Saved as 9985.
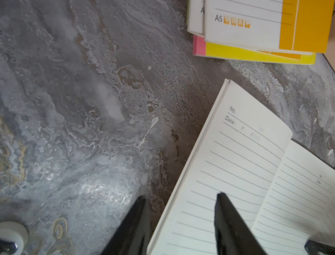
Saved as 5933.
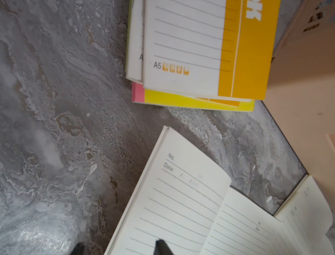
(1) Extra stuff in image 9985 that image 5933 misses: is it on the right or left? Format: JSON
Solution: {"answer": "left"}
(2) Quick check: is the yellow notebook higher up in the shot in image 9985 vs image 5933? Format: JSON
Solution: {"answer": "yes"}
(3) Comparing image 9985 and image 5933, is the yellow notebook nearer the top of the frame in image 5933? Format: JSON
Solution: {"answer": "no"}
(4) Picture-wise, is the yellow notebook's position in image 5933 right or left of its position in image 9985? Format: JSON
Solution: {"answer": "left"}
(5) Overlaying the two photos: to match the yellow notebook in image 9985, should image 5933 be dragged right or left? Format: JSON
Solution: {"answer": "right"}
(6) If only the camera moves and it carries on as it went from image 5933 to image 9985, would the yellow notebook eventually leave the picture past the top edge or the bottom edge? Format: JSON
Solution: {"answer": "the top edge"}
